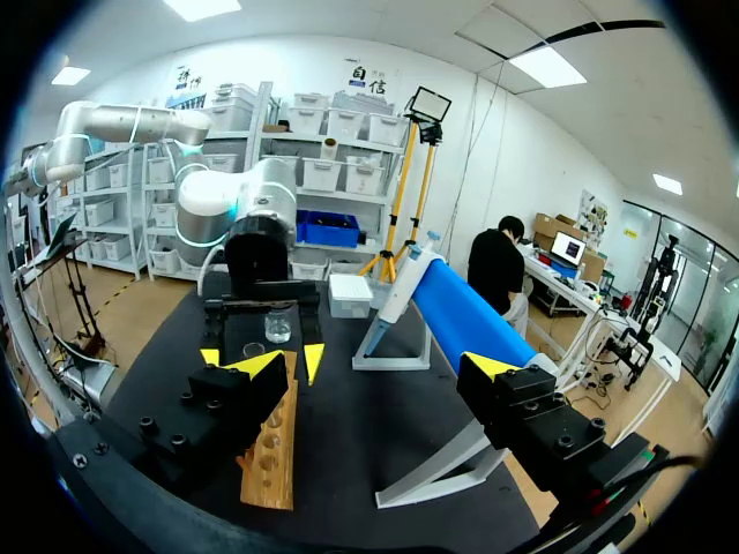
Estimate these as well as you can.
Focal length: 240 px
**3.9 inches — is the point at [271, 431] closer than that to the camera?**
no

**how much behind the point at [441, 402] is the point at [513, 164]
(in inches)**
roughly 79.9 inches

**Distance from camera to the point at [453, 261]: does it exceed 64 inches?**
yes

